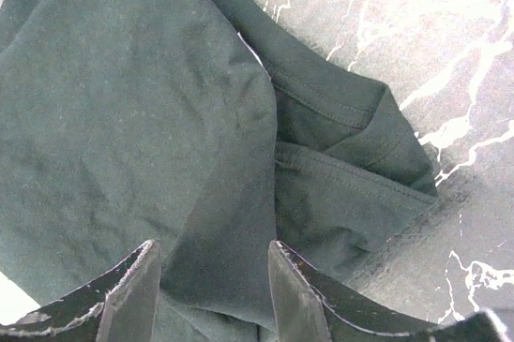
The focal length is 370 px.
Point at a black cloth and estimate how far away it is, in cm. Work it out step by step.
Position in the image: (114, 120)
Edges: (25, 291), (281, 28)
Size in the image = sqrt((281 - 25)^2 + (291 - 28)^2) = 367 px
Real size: about 22.0 cm
Depth = focal length * real size / size in the image = 370 * 22.0 / 367 = 22.2 cm
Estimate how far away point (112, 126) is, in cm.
22.0
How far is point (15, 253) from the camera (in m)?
0.220
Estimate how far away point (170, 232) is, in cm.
22.1
